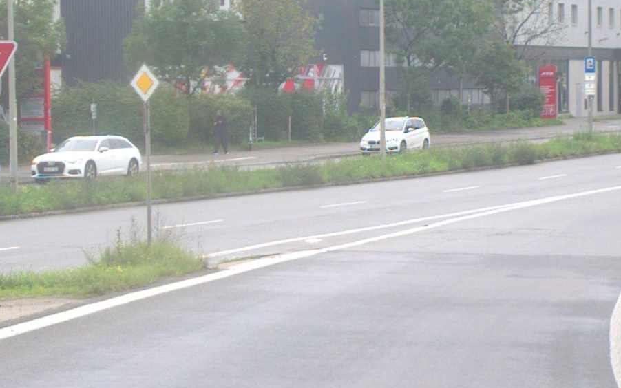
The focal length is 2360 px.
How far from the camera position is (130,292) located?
93.1ft

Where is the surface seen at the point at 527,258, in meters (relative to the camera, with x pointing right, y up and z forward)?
(3.38, -1.00, 36.80)

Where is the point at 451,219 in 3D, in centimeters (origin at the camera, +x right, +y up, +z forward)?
(287, -53, 4814)

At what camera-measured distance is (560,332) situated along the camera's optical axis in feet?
76.9

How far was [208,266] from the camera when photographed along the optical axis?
33.1m

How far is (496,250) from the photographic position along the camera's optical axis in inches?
1514

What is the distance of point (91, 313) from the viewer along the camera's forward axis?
81.2 feet

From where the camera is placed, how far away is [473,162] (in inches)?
2942

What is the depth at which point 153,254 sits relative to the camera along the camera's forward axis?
1311 inches

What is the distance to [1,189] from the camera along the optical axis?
26.2 meters

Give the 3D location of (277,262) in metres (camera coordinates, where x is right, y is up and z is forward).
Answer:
(-0.48, -1.01, 35.03)

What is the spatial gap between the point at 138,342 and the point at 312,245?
63.7 feet

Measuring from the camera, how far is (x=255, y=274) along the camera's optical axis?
32778 millimetres
